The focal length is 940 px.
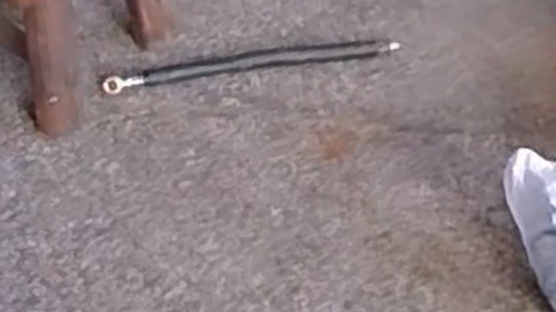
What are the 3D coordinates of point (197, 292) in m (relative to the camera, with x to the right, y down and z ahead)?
(-0.069, 0.118, 0.809)

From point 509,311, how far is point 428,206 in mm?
122

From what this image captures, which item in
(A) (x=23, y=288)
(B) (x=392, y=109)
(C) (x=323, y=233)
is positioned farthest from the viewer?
(B) (x=392, y=109)

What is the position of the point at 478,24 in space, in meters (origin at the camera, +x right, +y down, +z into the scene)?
(0.217, -0.143, 1.063)

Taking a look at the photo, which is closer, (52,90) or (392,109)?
(52,90)

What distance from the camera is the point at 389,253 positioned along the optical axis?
0.86 m

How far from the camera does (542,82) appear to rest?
3.341 ft

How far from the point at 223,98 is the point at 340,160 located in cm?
13.4

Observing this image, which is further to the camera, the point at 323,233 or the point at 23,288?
the point at 323,233

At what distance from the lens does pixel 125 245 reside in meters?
0.83

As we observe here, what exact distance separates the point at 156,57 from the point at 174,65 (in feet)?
0.07

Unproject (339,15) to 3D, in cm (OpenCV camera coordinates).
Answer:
(6.6, -15.3, 104.7)

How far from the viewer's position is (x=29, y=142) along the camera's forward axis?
88.2cm

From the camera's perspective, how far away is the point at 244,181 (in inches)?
34.95

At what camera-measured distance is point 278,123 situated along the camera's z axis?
935mm

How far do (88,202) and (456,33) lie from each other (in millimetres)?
451

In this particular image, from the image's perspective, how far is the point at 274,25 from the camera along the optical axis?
40.32 inches

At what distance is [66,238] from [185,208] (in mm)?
112

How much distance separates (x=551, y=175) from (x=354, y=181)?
0.18m

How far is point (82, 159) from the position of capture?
87.7 centimetres

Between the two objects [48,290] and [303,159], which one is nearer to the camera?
[48,290]

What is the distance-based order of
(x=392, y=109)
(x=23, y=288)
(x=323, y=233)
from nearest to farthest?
(x=23, y=288) → (x=323, y=233) → (x=392, y=109)

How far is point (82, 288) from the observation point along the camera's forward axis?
796 millimetres
